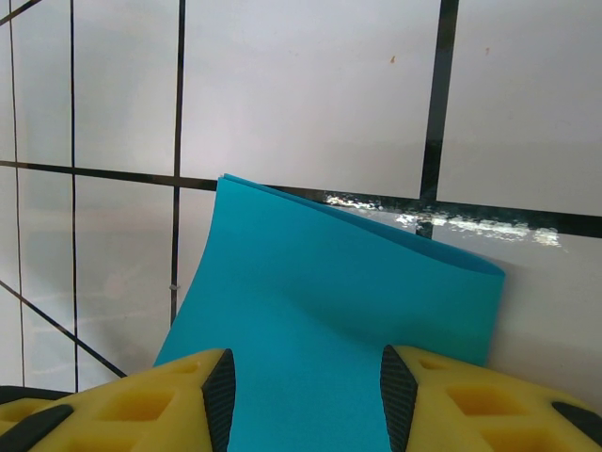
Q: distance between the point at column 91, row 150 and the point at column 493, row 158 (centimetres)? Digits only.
18.9
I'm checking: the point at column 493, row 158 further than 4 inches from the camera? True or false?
false
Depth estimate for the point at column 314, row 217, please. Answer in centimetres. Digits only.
10.5
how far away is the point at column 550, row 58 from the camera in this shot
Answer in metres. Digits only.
0.070
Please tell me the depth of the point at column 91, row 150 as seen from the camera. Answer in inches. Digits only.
7.5
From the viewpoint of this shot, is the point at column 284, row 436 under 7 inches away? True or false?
true
